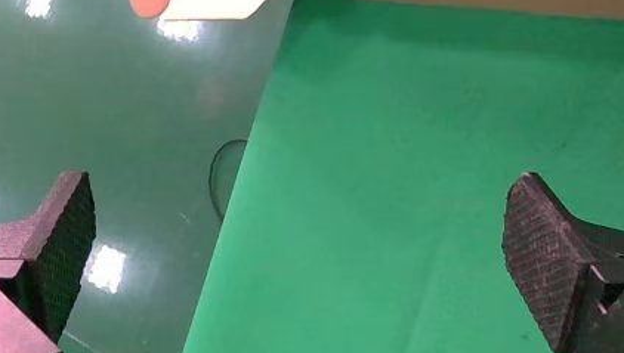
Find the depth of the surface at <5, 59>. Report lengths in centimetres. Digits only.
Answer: 72.7
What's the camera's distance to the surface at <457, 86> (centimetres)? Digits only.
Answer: 37.4
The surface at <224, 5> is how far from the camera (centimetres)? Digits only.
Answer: 44.6
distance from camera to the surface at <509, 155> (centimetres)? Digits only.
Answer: 35.5
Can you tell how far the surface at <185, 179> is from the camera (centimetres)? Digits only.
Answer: 54.3
